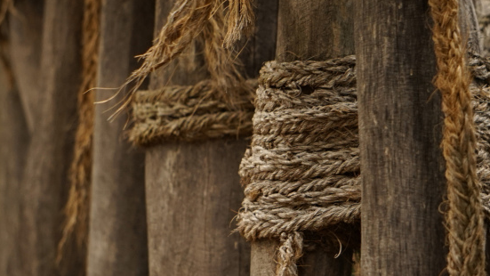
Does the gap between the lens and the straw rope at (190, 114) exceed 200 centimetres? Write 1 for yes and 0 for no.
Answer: 0
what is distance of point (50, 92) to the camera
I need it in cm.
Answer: 159.9 centimetres
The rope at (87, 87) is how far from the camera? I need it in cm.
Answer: 154.1 centimetres
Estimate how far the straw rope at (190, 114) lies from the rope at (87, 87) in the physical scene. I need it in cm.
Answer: 25.6 centimetres
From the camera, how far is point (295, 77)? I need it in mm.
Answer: 1229 millimetres
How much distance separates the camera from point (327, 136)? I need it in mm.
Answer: 1242 millimetres
